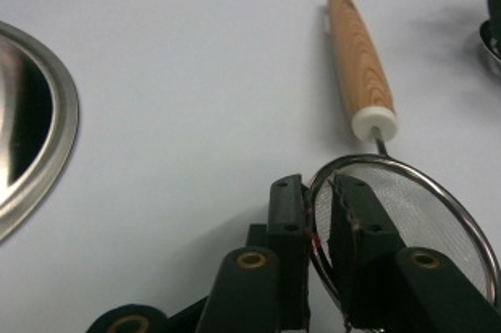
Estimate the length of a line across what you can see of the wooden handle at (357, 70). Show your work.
Physical span ~ 1.9 cm
Endpoints: (337, 75), (380, 65)
Span in the image = sqrt((380 - 337)**2 + (75 - 65)**2) = 44 px
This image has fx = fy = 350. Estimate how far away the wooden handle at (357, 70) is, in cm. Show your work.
Distance = focal length * physical span / span in the image = 350 * 1.9 / 44 = 15.1 cm
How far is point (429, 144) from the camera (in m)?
0.174
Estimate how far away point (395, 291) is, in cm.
7.0
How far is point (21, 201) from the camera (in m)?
0.120
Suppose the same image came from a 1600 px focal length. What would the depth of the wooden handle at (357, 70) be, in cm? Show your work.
Distance = focal length * physical span / span in the image = 1600 * 1.9 / 44 = 69.1 cm
